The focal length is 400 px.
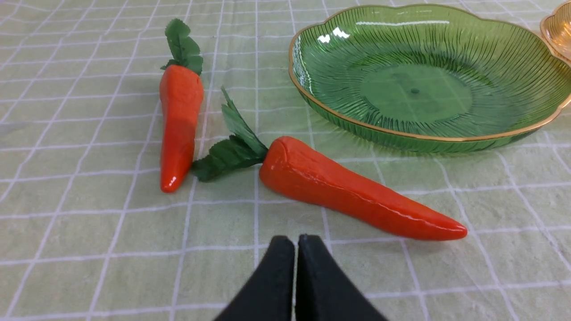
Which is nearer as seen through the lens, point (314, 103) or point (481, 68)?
point (314, 103)

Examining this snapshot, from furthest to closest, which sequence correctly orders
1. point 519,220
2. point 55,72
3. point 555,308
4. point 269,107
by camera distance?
point 55,72 → point 269,107 → point 519,220 → point 555,308

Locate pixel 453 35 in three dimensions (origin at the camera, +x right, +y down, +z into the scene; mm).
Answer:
(179, -140, 436)

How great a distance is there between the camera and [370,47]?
1.463 ft

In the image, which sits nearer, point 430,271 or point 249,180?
point 430,271

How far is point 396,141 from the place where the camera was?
0.301 metres

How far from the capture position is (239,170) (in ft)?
1.040

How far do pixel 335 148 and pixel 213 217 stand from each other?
0.387ft

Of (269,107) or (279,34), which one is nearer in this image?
(269,107)

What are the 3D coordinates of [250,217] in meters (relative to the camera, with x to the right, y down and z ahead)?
(-0.026, 0.036, 0.283)

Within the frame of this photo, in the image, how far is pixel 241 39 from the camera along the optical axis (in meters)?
0.492

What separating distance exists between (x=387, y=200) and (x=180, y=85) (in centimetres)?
20.6

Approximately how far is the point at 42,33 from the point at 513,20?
59.9 cm

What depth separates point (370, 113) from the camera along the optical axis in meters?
0.370

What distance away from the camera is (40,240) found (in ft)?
0.896

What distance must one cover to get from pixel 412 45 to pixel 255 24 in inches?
7.87

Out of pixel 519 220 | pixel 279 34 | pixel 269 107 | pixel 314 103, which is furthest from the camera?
pixel 279 34

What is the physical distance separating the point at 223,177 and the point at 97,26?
350mm

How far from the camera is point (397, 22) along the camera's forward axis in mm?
444

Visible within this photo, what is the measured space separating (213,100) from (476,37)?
0.280 metres

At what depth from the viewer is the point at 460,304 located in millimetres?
233

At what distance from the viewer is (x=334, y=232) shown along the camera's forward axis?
272mm

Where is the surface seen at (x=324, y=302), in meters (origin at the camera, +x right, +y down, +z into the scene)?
(0.007, 0.027, 0.079)
